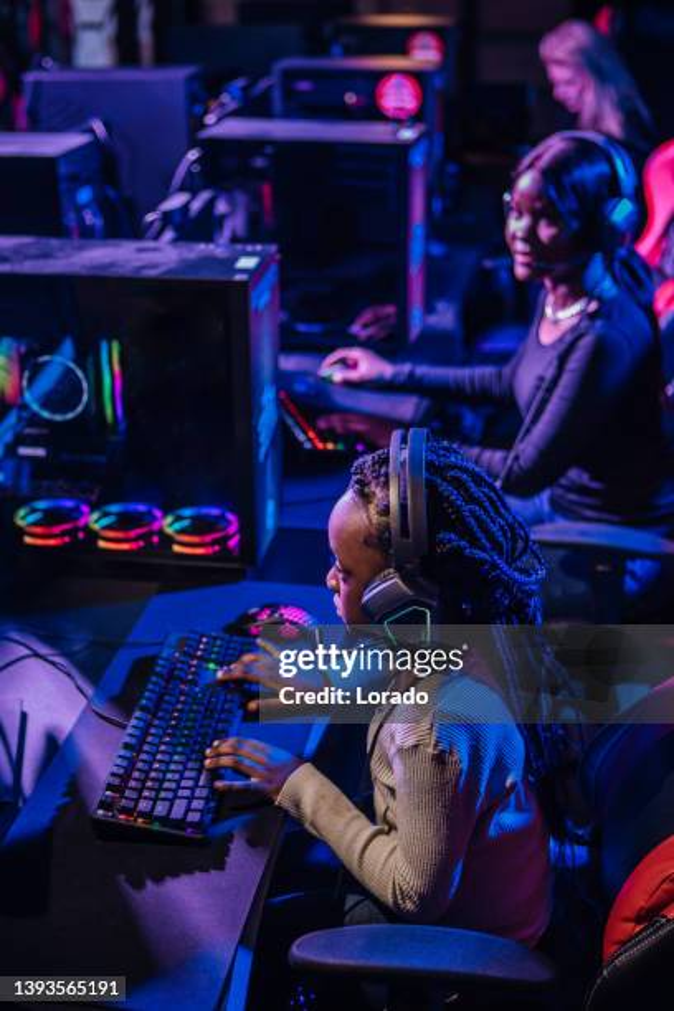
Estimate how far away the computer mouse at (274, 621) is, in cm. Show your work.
Edge pixels: (226, 625), (314, 626)
Real span ≈ 12.3 cm
Span in the image = √((314 - 226)² + (626 - 625)²) = 88 px
Focal length ≈ 1100 px
Depth = focal length × real span / span in the image = 1100 × 12.3 / 88 = 153.8 cm
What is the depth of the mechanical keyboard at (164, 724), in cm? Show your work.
Edge pixels: (206, 633), (152, 835)
Real span ≈ 24.3 cm
Span in the image = √((206 - 152)² + (835 - 633)²) = 209 px
Depth = focal length × real span / span in the image = 1100 × 24.3 / 209 = 127.9 cm
